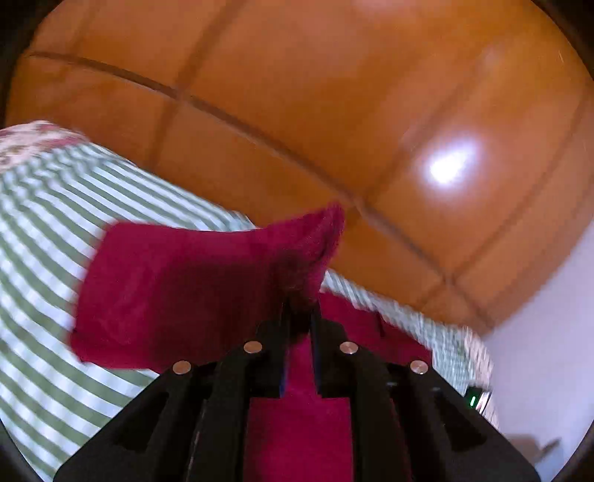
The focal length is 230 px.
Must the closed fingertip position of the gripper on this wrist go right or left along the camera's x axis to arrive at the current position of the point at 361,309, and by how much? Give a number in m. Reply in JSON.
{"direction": "right", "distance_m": 0.122}

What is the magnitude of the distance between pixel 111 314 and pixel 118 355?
4.1 cm

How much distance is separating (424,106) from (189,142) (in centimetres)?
43.2

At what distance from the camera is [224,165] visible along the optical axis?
1.263 feet

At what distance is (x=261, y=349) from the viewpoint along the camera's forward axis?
0.075 metres

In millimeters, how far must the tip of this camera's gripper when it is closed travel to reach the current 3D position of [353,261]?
409

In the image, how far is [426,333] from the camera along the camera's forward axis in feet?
1.705

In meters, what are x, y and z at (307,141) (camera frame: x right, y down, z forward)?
(0.021, -0.183, 0.360)

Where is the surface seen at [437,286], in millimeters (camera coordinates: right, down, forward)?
(422, 112, 576)

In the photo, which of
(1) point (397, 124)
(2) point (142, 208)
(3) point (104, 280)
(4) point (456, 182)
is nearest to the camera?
(3) point (104, 280)

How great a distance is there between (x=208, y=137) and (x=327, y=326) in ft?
1.266

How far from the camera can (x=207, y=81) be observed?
287 mm

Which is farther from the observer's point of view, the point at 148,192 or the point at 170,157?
the point at 170,157

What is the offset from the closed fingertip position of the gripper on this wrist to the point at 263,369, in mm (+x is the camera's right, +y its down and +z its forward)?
(-10, 7, -61)

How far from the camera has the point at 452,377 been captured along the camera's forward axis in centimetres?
46.6

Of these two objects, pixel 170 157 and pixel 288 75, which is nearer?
pixel 288 75

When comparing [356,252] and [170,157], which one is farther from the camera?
[356,252]

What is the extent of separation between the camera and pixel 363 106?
12.43 inches

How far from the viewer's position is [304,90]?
304 millimetres

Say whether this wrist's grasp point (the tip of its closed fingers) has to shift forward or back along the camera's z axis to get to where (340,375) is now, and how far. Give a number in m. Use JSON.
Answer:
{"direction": "back", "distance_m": 0.062}

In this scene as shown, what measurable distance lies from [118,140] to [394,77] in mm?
536

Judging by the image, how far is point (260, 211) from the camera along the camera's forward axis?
0.441m

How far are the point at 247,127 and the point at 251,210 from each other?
16.2 centimetres

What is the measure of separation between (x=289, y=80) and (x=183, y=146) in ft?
0.728

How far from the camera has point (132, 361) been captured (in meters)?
0.146

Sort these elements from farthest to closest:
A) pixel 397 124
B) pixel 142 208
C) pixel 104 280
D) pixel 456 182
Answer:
pixel 456 182 > pixel 397 124 > pixel 142 208 > pixel 104 280

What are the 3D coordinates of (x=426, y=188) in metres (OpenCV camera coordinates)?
(0.266, -0.123, 0.398)
